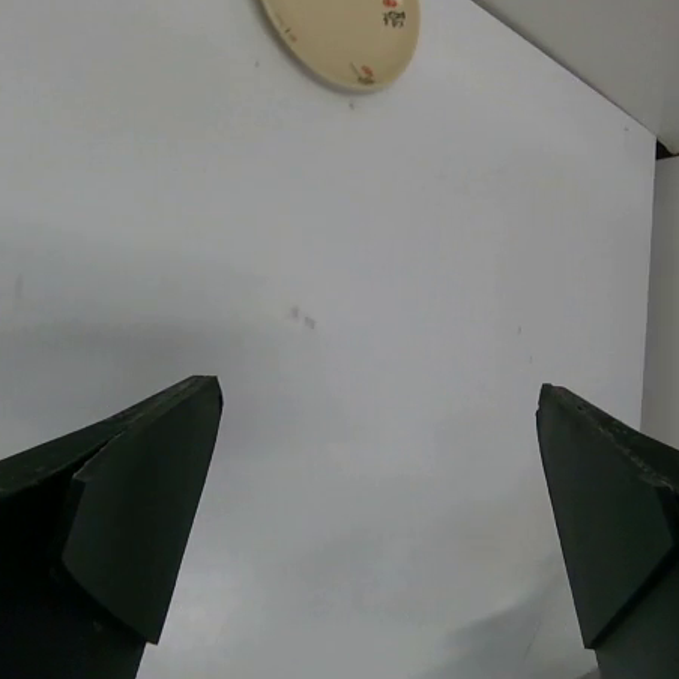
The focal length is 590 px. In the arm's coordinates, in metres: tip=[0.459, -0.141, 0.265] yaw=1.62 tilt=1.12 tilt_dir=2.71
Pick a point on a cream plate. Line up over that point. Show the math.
Cream plate: pixel (346, 15)
Where the gripper would land: (85, 371)
Gap right in the image ≈ 0.168 m
Gap up in the image ≈ 0.265 m
Image right, in the arm's axes = (cos(yaw), sin(yaw)) = (cos(1.62), sin(1.62)) = (-0.049, 0.999)
Image up, in the arm's axes = (-sin(yaw), cos(yaw)) = (-0.999, -0.049)
Move = gap right × image right + gap up × image up = 0.168 × (-0.049, 0.999) + 0.265 × (-0.999, -0.049) = (-0.273, 0.155) m
Target = tip + move = (0.459, -0.141) + (-0.273, 0.155) = (0.186, 0.014) m
Length of the move = √((-0.273)² + 0.155²) = 0.314 m
Lined up before the move (within 0.02 m)? 0.314 ≥ 0.02, so no
